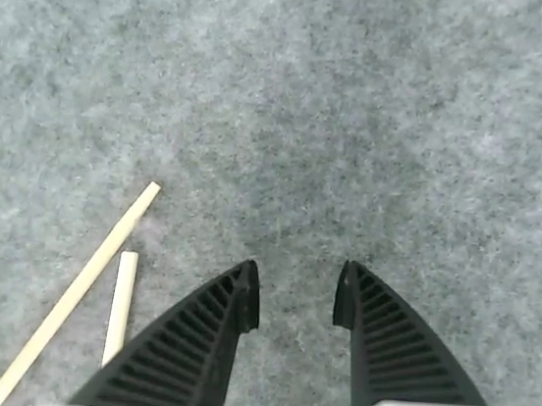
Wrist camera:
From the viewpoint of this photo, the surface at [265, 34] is 15.9 cm away.
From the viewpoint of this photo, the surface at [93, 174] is 16.5 cm away.
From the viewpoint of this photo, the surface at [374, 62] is 15.2 cm away.
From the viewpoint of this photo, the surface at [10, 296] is 16.6 cm away.
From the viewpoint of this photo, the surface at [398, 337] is 10.5 cm away.
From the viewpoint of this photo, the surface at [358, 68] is 15.2 cm away.
